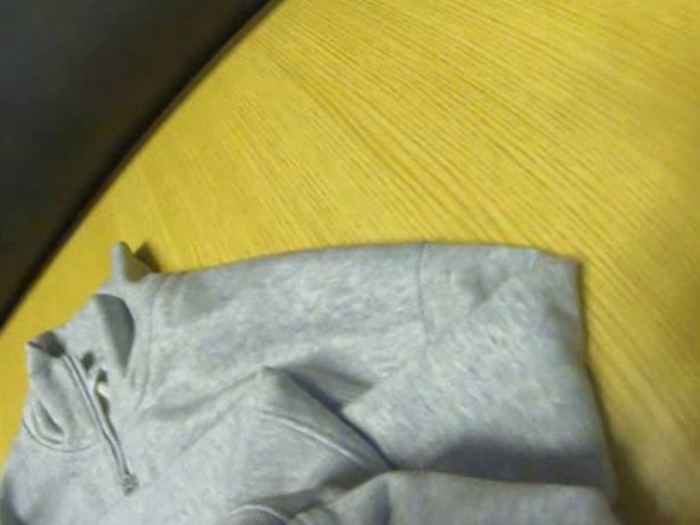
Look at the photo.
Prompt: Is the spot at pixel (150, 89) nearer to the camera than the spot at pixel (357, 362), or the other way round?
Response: spot at pixel (357, 362)

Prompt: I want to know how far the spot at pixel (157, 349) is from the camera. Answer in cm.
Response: 28.3

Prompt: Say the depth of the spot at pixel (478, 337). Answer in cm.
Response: 19.3

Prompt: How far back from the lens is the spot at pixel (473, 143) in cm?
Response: 25.5

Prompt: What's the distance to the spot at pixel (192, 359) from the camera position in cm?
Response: 26.6

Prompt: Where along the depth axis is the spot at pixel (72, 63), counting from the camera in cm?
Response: 31.5

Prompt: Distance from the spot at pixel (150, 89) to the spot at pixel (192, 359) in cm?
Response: 24.3

